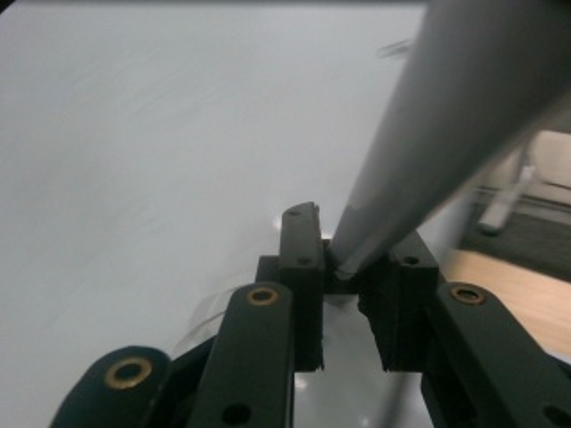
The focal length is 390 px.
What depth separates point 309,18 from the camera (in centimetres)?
17.0

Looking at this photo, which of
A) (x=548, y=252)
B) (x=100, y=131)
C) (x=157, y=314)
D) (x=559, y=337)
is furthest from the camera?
(x=548, y=252)

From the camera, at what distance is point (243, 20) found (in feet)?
0.619

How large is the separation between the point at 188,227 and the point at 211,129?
4.5 centimetres

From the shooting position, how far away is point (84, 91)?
0.232 meters

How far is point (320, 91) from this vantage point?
15.5 cm

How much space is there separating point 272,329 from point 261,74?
137 millimetres

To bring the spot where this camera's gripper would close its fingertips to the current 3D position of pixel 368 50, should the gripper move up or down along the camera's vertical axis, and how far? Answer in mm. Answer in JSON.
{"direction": "up", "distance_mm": 71}

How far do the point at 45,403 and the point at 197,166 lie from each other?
121mm

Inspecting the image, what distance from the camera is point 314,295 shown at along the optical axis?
7.8 centimetres

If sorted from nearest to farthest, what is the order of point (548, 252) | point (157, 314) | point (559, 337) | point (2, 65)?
1. point (157, 314)
2. point (559, 337)
3. point (2, 65)
4. point (548, 252)

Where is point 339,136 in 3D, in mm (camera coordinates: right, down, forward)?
(20, -29, 144)

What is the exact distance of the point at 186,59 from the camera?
198mm

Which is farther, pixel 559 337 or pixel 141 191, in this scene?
pixel 559 337

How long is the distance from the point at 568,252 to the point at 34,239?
1413 mm

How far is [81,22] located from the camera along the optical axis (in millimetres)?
261

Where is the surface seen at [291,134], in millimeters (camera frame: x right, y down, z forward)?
(3, -32, 154)

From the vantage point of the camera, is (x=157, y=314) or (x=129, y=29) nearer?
(x=157, y=314)

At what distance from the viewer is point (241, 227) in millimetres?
151

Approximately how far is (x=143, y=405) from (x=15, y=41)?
1.127ft

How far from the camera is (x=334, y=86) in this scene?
0.153 meters

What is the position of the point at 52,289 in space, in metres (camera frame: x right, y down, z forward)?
(-0.112, 0.037, 0.192)

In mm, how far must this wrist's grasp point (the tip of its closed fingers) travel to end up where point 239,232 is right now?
50

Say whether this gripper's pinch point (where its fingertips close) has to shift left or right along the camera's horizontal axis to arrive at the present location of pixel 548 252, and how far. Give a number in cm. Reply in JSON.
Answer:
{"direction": "right", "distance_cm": 82.5}

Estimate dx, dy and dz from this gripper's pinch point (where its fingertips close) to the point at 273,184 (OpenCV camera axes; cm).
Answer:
(-1.9, -1.8, 3.9)

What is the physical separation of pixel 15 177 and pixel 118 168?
91 millimetres

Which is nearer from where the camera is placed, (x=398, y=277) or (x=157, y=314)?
(x=398, y=277)
